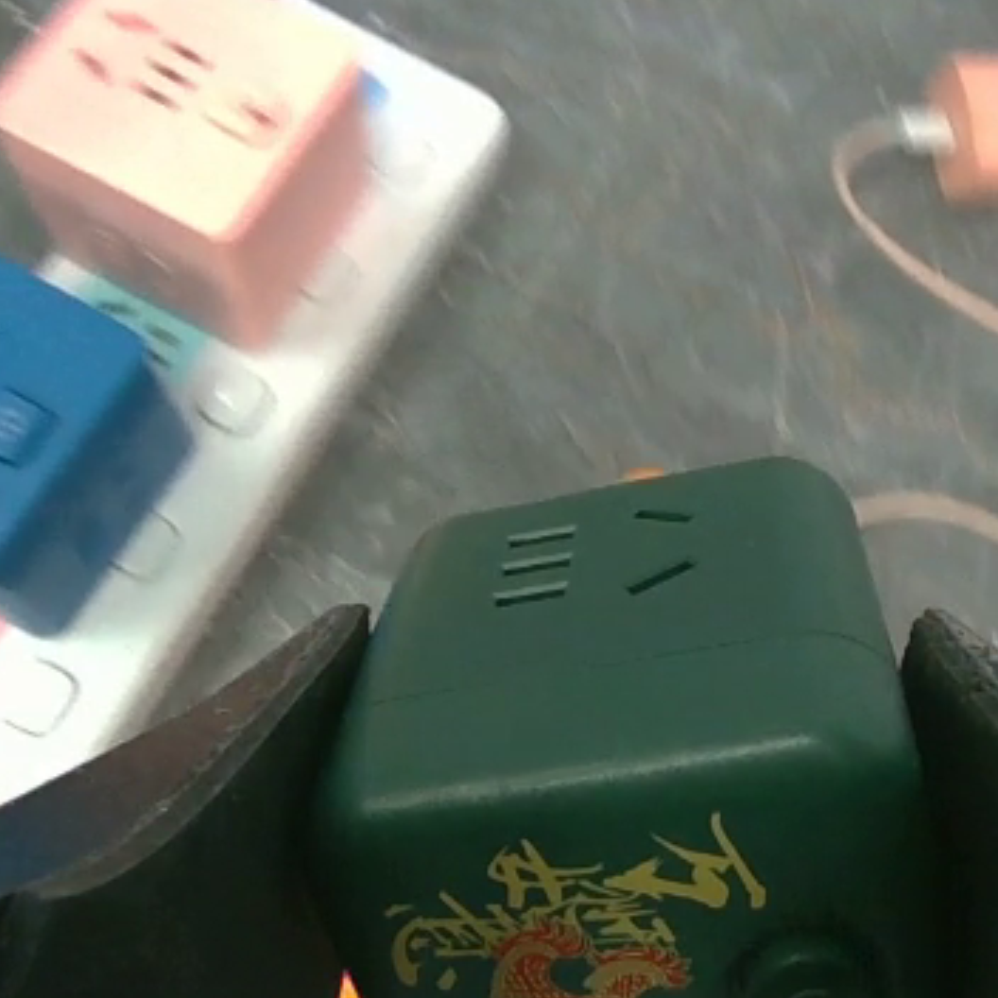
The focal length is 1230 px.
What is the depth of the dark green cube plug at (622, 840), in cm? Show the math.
True span: about 5.4 cm
Endpoints: (320, 895), (923, 787)
Apparent span = sqrt((923 - 320)^2 + (895 - 787)^2) = 613 px
Depth = focal length * true span / apparent span = 1230 * 5.4 / 613 = 10.8 cm
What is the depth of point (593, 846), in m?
0.105
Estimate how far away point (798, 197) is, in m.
0.392
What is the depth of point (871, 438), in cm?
37.3
